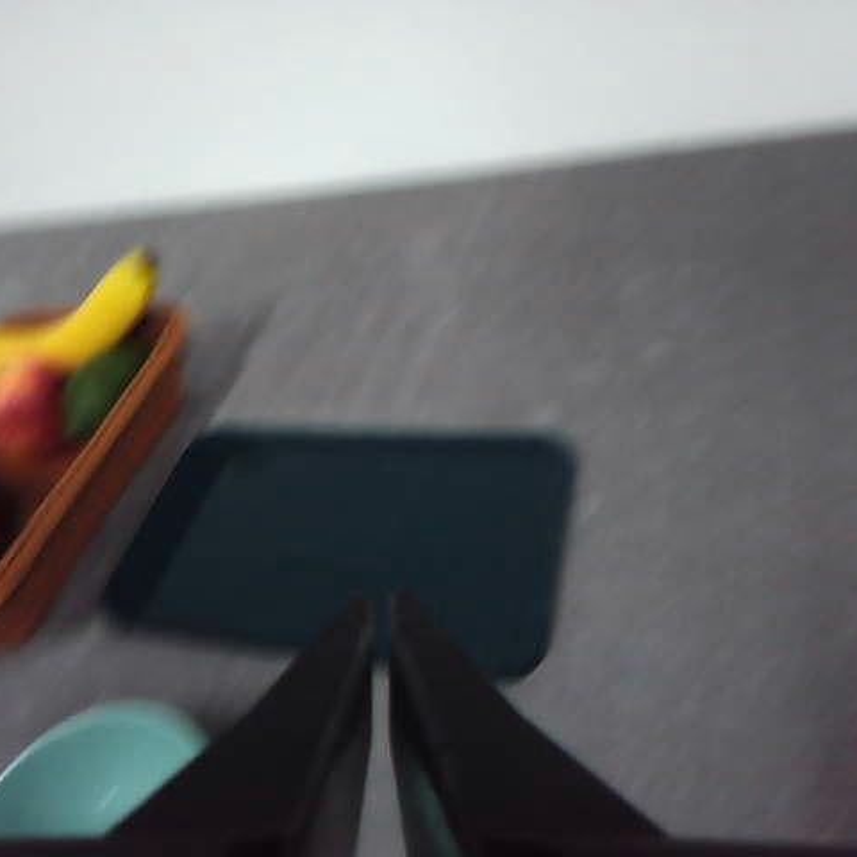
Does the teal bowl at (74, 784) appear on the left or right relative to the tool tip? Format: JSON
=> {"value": "left"}
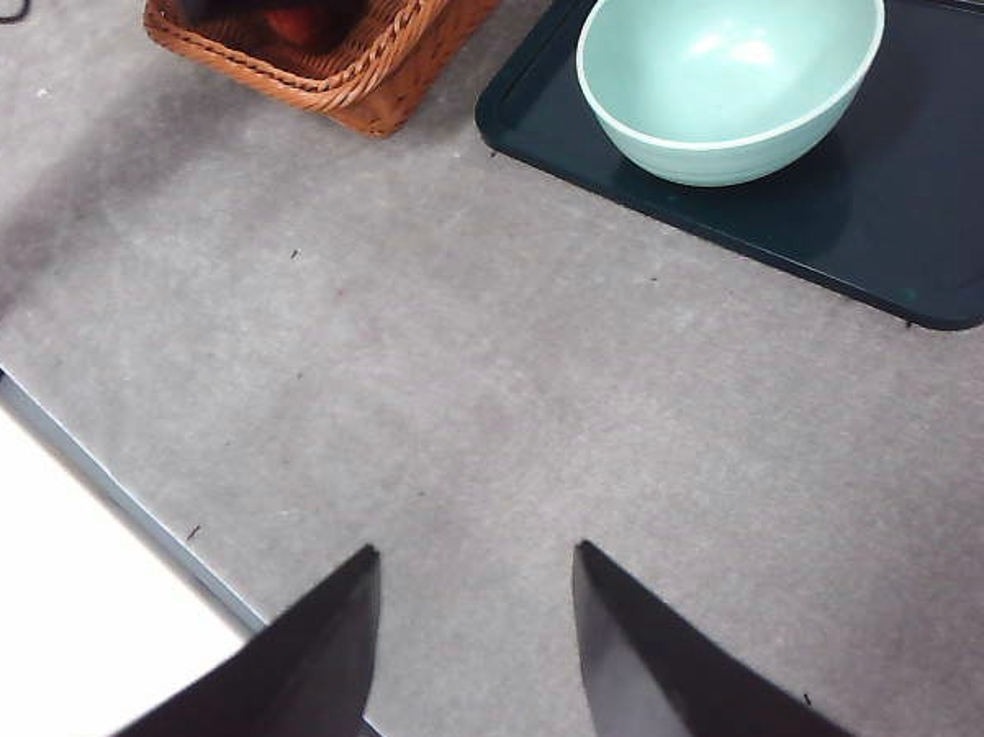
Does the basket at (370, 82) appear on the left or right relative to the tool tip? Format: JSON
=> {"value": "left"}
